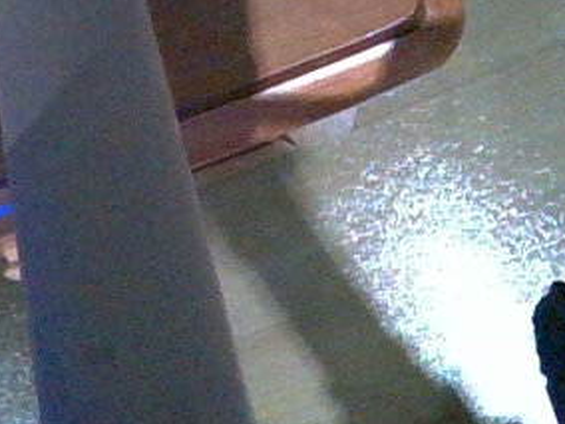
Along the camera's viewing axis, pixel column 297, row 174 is 0.648 m out.
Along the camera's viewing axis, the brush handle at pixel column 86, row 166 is 0.097 m out.
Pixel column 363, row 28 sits 0.153 m from the camera.
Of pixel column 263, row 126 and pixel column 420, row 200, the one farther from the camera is pixel column 420, row 200.
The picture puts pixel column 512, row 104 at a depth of 0.623 m.
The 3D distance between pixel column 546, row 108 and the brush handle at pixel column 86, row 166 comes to 0.571 m.
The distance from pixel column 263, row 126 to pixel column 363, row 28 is 0.029 m.
